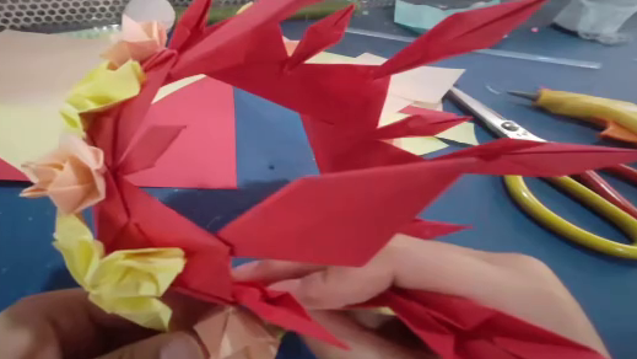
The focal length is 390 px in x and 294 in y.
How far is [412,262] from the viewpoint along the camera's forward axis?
0.416 ft

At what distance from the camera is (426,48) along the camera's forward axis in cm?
17.3

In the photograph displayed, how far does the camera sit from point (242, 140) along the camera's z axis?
28.8 cm

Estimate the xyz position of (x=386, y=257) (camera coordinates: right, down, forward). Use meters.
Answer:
(0.017, 0.028, 0.127)

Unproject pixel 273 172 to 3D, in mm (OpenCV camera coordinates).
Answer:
(-31, -7, 275)

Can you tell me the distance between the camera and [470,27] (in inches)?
6.42

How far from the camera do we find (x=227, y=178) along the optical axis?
26.1 centimetres

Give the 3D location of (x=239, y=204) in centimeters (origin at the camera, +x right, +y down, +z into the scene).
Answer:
(-4.9, 2.1, 24.7)

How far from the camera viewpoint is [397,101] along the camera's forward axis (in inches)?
14.75

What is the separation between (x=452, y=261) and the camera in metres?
0.129

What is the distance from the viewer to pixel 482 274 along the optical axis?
12.8 cm

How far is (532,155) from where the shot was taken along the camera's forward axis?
0.538 ft
